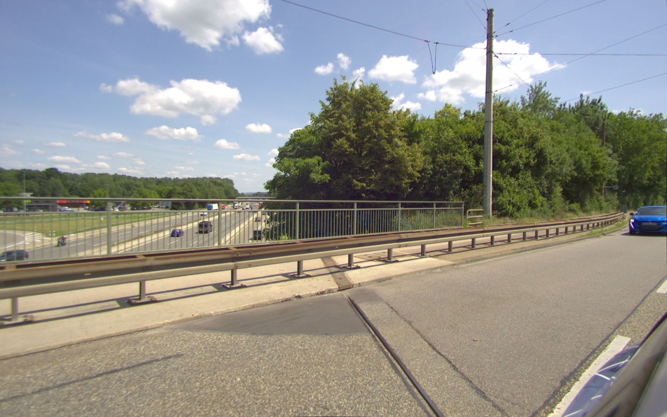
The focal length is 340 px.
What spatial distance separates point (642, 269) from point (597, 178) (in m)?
34.3

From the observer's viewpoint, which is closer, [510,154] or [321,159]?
[321,159]

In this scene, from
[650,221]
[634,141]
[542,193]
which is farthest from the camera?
[634,141]

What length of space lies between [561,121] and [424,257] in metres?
38.6

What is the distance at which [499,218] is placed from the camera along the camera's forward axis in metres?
20.6

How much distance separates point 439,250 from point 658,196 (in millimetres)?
92503

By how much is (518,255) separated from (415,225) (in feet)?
26.6

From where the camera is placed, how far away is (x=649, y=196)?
67.1 m

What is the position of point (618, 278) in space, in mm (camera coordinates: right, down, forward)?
(5754, 1405, 6849)

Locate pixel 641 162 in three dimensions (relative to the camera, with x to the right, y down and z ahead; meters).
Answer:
(46.95, -6.09, 51.79)

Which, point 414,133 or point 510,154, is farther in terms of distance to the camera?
point 510,154

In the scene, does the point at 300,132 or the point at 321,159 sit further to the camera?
the point at 300,132

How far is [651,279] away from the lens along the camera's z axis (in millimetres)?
6664

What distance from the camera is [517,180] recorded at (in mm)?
22762

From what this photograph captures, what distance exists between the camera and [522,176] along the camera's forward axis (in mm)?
23301

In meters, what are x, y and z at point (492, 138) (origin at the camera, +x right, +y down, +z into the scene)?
(10.47, -4.11, 22.15)

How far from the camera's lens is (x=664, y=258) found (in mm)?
9366

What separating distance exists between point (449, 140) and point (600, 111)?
53.2 metres

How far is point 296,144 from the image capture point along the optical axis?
18.9 metres

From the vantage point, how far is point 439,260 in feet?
27.9

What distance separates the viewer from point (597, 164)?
35.1m

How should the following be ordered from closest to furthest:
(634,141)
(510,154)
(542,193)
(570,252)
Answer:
(570,252)
(510,154)
(542,193)
(634,141)

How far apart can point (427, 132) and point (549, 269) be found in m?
13.0
